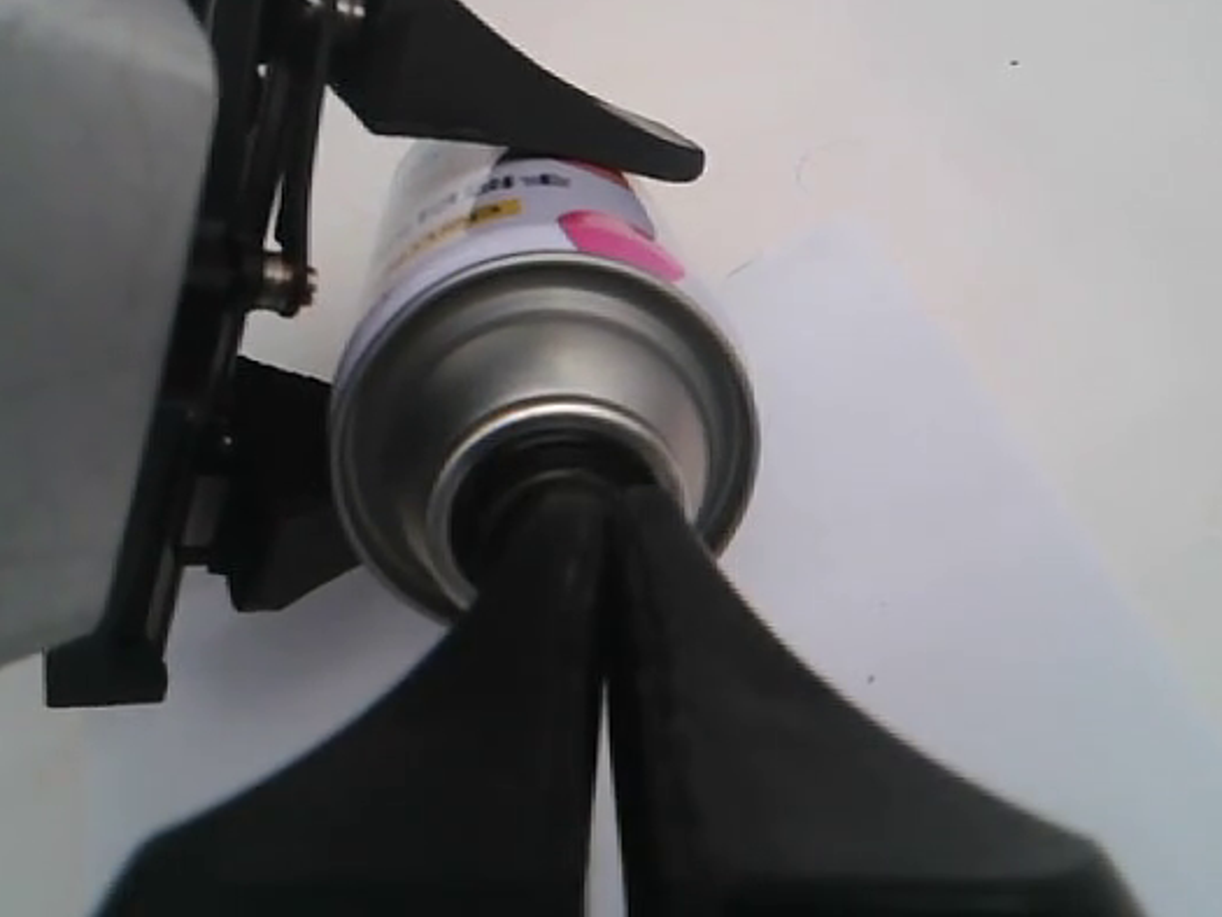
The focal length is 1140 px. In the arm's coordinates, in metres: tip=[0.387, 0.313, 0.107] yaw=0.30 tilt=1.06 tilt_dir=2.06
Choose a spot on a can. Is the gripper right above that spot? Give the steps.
Can: pixel (478, 385)
Spot straight below the gripper: (789, 904)
Error right in the image ≈ -0.016 m
Error up in the image ≈ 0.034 m
Image right, in the arm's axes = (cos(yaw), sin(yaw)) = (cos(0.30), sin(0.30)) = (0.955, 0.296)
Image up, in the arm's axes = (-sin(yaw), cos(yaw)) = (-0.296, 0.955)
Move = error right × image right + error up × image up = -0.016 × (0.955, 0.296) + 0.034 × (-0.296, 0.955) = (-0.025, 0.028) m
Target = tip + move = (0.387, 0.313) + (-0.025, 0.028) = (0.362, 0.341) m
Length of the move = √((-0.025)² + 0.028²) = 0.038 m
Lined up (within 0.02 m)? 0.038 ≥ 0.02, so no
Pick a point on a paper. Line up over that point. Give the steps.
Paper: pixel (894, 501)
Spot straight below the gripper: (789, 904)
Error right in the image ≈ 0.032 m
Error up in the image ≈ 0.081 m
Image right, in the arm's axes = (cos(yaw), sin(yaw)) = (cos(0.30), sin(0.30)) = (0.955, 0.296)
Image up, in the arm's axes = (-sin(yaw), cos(yaw)) = (-0.296, 0.955)
Move = error right × image right + error up × image up = 0.032 × (0.955, 0.296) + 0.081 × (-0.296, 0.955) = (0.007, 0.087) m
Target = tip + move = (0.387, 0.313) + (0.007, 0.087) = (0.394, 0.400) m
Length of the move = √(0.007² + 0.087²) = 0.087 m
Lined up to begin with (within 0.02 m)? 0.087 ≥ 0.02, so no
